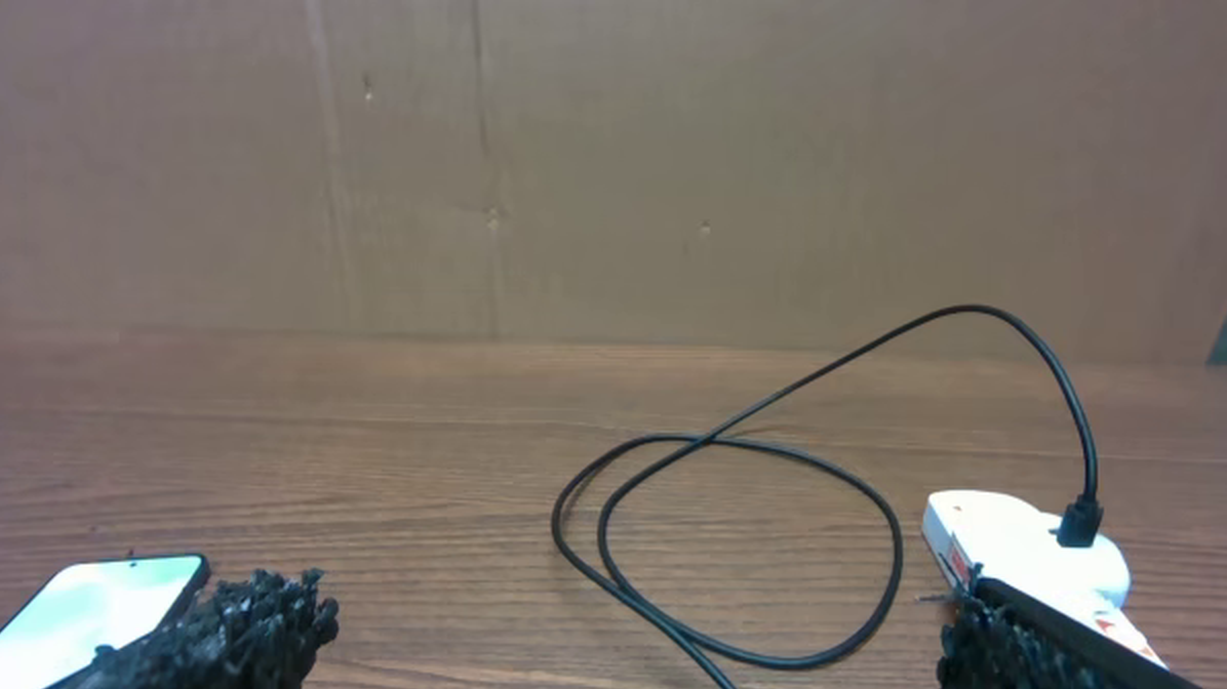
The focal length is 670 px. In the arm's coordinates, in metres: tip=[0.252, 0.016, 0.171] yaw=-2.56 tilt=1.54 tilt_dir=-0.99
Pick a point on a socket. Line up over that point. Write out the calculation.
Socket: pixel (1024, 544)
Spot straight below the gripper: below the picture
Offset right in the picture ≈ 0.173 m
Offset up in the picture ≈ 0.164 m
Picture right, in the arm's axes = (cos(yaw), sin(yaw)) = (cos(-2.56), sin(-2.56)) = (-0.836, -0.549)
Picture up, in the arm's axes = (-sin(yaw), cos(yaw)) = (0.549, -0.836)
Move = offset right × picture right + offset up × picture up = 0.173 × (-0.836, -0.549) + 0.164 × (0.549, -0.836) = (-0.055, -0.232) m
Goal = tip + move = (0.252, 0.016) + (-0.055, -0.232) = (0.197, -0.216) m
Distance to move = √((-0.055)² + (-0.232)²) = 0.238 m
Lined up already (within 0.02 m)? 0.238 ≥ 0.02, so no
